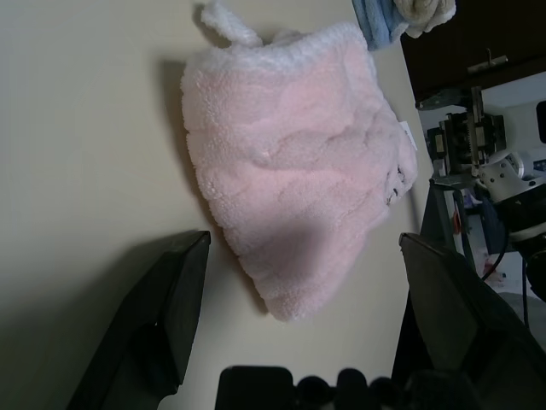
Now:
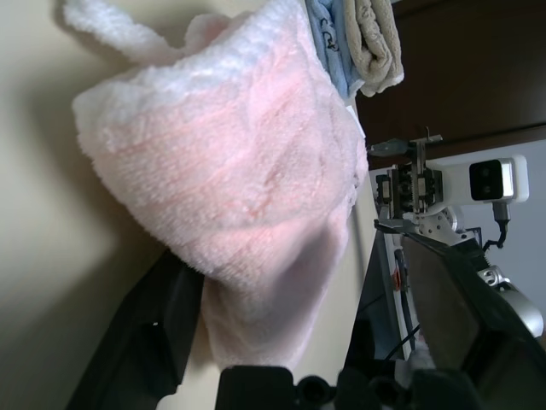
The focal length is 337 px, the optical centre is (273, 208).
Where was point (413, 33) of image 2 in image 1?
out of view
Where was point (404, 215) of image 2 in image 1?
[462, 167]
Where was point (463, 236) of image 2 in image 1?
[531, 183]
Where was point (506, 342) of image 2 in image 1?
on the gripper
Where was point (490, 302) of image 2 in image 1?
on the gripper
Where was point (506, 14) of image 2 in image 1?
out of view
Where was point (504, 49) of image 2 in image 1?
out of view
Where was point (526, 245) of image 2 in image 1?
out of view
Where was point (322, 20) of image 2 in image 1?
out of view
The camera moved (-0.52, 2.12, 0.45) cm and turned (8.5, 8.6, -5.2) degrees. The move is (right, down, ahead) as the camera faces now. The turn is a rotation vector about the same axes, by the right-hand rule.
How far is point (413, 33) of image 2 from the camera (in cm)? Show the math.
Match in image 1: out of view, so can't triangulate
Depth ≈ 199.3 cm
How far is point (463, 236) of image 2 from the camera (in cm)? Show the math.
Match in image 1: (531, 183)
Lens distortion: small
Without the rotation = (531, 183) rotated by (-8.5, -8.6, 5.2) degrees = (458, 252)
Parallax in y = 252 - 236 = 16 px
Pixels from centre = 252 - 208 = 44 px
Depth = (focal length * move down - pixels from centre * move ahead) / parallax = (337 * 2.12 - 44 * 0.45) / 16 = (714.44 - 19.8) / 16 = 694.64 / 16 = 43.4 cm
